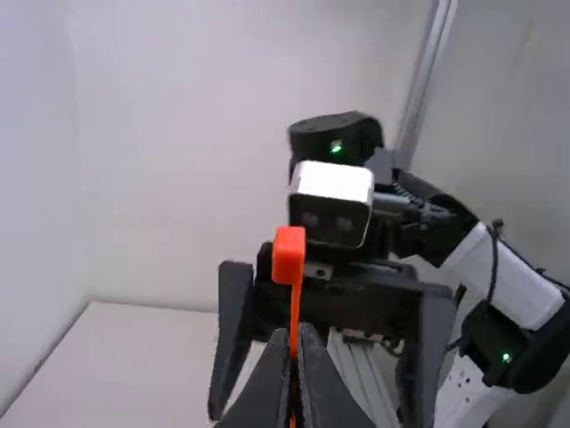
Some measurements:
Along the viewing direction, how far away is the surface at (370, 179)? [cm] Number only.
17
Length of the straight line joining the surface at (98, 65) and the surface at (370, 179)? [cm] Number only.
82
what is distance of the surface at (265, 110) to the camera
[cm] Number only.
83
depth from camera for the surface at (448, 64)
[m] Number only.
0.81
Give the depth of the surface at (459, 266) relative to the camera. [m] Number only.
0.33
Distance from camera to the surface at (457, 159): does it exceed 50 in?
Nope.
